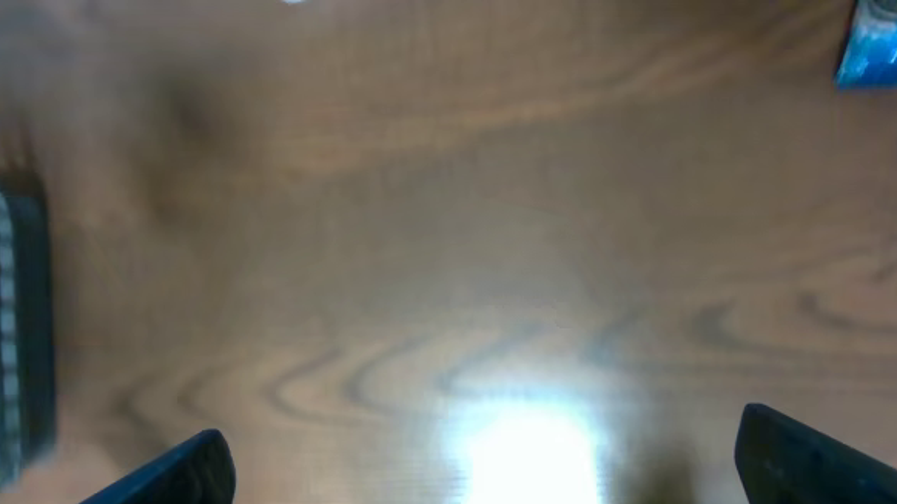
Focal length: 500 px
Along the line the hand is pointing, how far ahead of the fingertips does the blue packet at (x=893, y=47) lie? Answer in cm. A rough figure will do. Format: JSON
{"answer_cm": 32}

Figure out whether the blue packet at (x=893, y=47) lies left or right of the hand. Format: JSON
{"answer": "right"}

